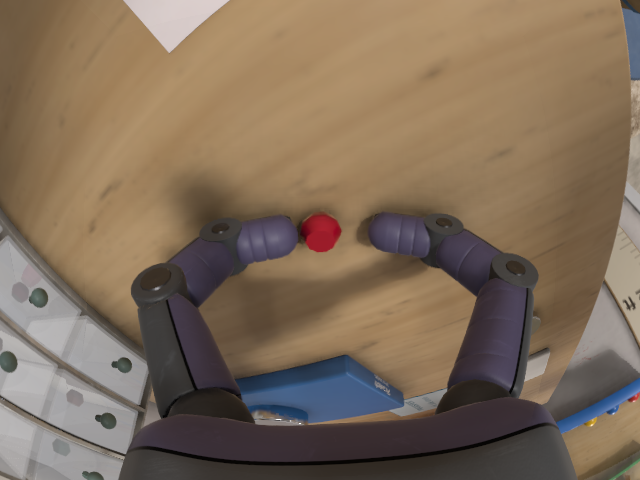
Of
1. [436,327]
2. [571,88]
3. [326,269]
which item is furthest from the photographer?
[436,327]

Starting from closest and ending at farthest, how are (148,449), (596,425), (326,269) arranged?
1. (148,449)
2. (326,269)
3. (596,425)

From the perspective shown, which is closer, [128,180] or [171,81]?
[171,81]

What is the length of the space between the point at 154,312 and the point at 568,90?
0.164 meters

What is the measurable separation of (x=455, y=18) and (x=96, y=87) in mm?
127

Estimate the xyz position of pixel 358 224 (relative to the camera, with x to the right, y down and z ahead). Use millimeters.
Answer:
(16, -7, 128)

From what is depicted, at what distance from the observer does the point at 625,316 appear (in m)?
0.478

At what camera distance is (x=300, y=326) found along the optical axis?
186mm

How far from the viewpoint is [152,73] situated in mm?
81

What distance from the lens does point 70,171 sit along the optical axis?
104 millimetres

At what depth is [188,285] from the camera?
0.296 ft

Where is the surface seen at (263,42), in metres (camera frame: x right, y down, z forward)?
(-0.017, -0.061, 0.078)

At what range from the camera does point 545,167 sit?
10.5cm

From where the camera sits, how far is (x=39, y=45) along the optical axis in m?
0.063

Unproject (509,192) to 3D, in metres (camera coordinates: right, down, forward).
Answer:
(0.084, -0.021, 0.115)

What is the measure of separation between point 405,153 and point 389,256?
5.4 centimetres

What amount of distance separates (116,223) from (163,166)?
1.91 inches

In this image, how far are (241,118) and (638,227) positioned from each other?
3.710ft

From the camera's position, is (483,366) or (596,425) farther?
(596,425)

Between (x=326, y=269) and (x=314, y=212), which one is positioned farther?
(x=326, y=269)

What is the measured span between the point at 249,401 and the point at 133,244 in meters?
0.194

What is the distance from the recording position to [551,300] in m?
0.177

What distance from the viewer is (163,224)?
0.128m
